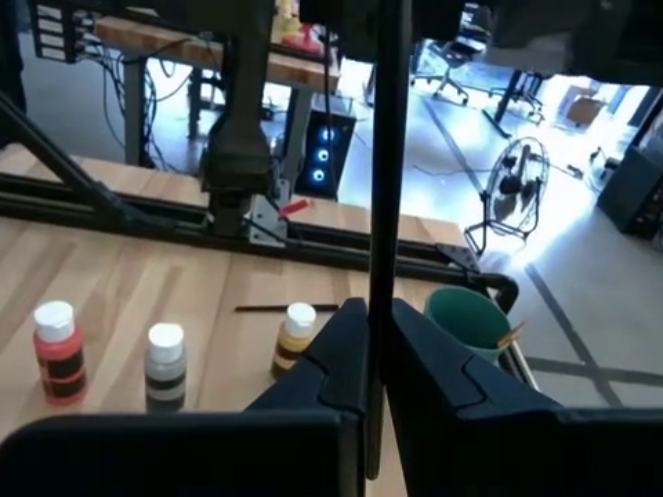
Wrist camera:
Tell me which of the spot at <468, 108> and the spot at <198, 358> sits nearer to the lens. the spot at <198, 358>
Let me know the depth of the spot at <109, 178>. 0.712 metres
how far apart the green cup located at <468, 318> and the spot at <468, 108> 4.998 metres
checking depth order, the green cup located at <468, 318> or the spot at <332, 308> nearer the camera? the green cup located at <468, 318>
Say how far the spot at <332, 308> is from the spot at <474, 387>. 0.515 metres
